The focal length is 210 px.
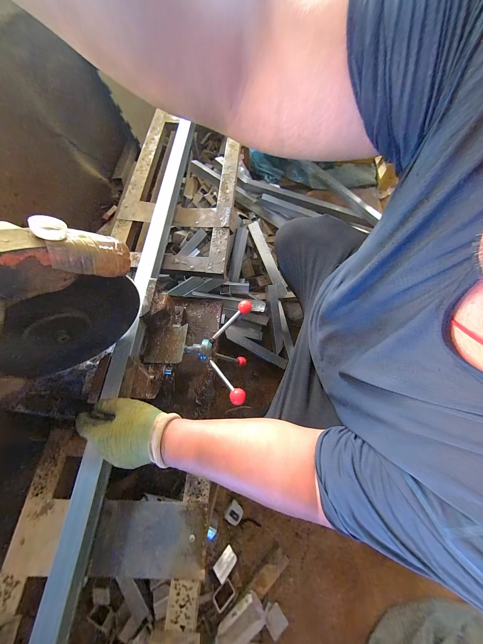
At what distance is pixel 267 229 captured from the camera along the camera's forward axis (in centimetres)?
104.4

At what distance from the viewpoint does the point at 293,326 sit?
930 mm

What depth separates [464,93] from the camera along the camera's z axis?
0.471ft

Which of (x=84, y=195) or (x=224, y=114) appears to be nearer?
(x=224, y=114)

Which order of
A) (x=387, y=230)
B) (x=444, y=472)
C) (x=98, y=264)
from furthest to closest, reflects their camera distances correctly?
(x=98, y=264) → (x=387, y=230) → (x=444, y=472)

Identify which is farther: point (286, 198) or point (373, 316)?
point (286, 198)

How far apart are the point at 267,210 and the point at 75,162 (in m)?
0.855

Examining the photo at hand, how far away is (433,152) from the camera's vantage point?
173mm

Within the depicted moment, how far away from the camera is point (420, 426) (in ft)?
0.665

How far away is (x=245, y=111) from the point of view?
20.4cm

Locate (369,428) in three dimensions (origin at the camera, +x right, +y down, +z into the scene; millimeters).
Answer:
(159, 133, 262)

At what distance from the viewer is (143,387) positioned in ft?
1.471

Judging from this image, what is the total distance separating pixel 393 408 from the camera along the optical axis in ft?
0.778

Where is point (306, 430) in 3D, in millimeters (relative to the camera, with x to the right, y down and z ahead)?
(107, 178, 346)

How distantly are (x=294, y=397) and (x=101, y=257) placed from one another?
418 mm

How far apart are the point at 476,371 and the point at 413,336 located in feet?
0.197

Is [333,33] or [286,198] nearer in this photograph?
[333,33]

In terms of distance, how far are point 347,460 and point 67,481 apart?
1.701ft

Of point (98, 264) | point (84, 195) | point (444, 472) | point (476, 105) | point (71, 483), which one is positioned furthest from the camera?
point (84, 195)

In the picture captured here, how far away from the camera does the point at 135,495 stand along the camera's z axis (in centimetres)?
41.0

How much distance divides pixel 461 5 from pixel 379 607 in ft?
4.194

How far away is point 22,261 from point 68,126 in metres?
1.119

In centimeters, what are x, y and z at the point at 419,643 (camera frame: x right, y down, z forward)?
(53.4, 96.4, 63.2)
